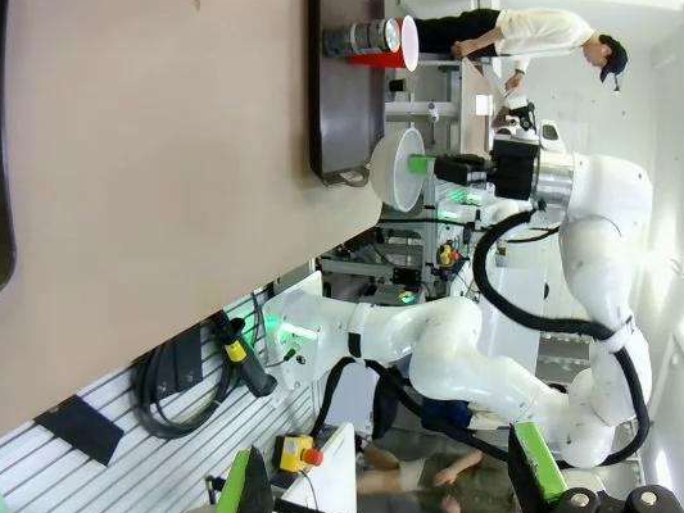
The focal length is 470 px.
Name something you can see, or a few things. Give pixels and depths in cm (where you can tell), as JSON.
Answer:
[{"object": "table", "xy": [146, 148], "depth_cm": 45.1}, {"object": "white bowl", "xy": [398, 186]}]

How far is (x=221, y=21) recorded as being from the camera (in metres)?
0.520

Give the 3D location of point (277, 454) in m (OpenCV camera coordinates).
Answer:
(-0.159, 0.483, 1.061)

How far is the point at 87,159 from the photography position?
37.4cm

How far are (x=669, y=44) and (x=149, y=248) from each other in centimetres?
447.2

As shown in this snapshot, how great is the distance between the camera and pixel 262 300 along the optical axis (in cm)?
92.0

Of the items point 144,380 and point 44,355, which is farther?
point 144,380

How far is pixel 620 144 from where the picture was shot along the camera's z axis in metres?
3.739

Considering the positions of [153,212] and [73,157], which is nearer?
[73,157]

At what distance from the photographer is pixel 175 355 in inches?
26.40

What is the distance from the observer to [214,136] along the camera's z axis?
0.559 m

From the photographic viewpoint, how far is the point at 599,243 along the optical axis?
53.6 centimetres

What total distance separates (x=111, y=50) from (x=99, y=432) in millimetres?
487

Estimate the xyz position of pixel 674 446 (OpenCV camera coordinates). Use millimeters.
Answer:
(2575, 1459, 2739)

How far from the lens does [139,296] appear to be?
468mm

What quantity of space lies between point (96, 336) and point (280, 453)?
770mm

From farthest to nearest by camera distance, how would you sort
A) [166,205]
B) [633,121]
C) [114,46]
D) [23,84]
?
[633,121] > [166,205] > [114,46] > [23,84]

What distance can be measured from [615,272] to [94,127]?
611 millimetres
